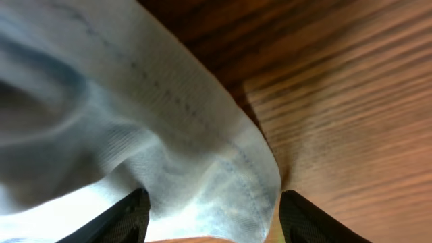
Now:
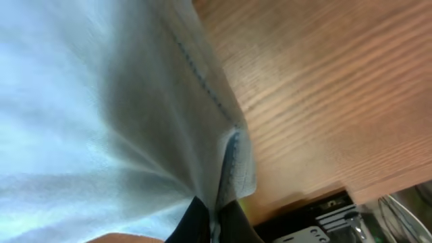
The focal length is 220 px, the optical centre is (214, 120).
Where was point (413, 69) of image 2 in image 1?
out of view
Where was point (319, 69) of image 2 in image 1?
out of view
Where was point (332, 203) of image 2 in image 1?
out of view
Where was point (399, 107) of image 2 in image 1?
out of view
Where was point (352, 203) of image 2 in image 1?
out of view
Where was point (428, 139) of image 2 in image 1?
out of view
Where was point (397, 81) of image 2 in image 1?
out of view
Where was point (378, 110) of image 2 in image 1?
out of view
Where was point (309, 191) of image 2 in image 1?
out of view
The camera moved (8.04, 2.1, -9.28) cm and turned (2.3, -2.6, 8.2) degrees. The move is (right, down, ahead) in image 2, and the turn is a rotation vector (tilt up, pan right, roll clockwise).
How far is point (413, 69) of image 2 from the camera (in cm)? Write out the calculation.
Same point in image 1: out of view, so can't triangulate
Estimated depth: about 17.0 cm
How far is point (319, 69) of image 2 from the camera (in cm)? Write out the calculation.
Same point in image 1: out of view, so can't triangulate
Estimated depth: about 16.2 cm
